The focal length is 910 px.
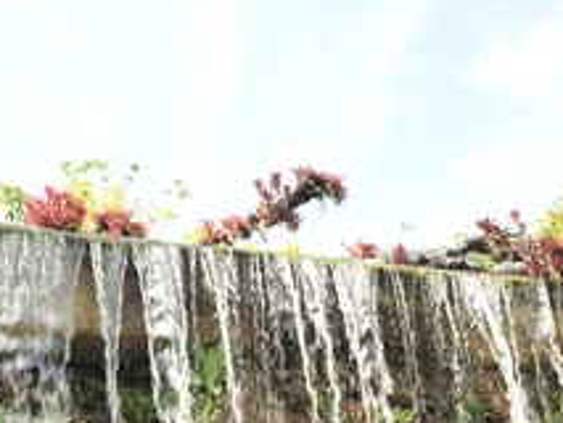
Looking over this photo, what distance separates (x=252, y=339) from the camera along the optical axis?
871 centimetres

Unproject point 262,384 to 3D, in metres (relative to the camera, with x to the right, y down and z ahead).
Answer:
(-0.18, 1.65, 8.59)

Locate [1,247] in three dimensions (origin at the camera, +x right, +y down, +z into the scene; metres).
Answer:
(-2.41, 0.31, 7.65)

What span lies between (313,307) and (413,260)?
159cm

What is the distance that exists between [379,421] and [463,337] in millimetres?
1464

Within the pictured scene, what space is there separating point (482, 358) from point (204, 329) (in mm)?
3124

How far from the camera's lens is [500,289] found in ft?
32.3

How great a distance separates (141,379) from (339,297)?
2.10 m

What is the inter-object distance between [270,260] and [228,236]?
683mm

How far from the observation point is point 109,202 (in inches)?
381

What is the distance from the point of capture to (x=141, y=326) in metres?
8.30

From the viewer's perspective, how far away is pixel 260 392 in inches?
336

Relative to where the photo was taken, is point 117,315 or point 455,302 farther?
point 455,302

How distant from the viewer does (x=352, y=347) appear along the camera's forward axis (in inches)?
357

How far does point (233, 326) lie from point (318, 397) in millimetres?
1108

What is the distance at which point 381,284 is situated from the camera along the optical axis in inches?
364

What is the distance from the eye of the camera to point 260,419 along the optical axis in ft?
27.5

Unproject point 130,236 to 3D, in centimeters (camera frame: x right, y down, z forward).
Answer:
(-143, 24, 851)

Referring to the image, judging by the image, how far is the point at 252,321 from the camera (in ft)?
28.7
